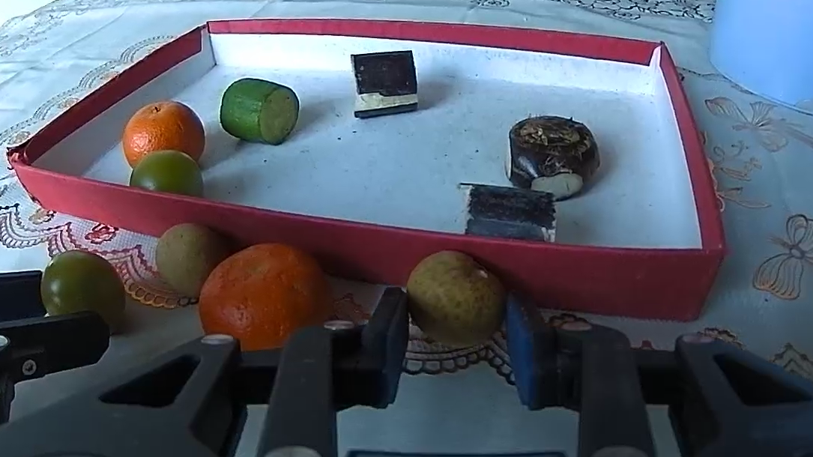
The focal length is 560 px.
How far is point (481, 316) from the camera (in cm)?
14.1
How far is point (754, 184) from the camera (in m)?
0.25
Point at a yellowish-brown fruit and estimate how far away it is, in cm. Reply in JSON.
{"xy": [455, 296], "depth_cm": 14.1}
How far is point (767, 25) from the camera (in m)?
0.33
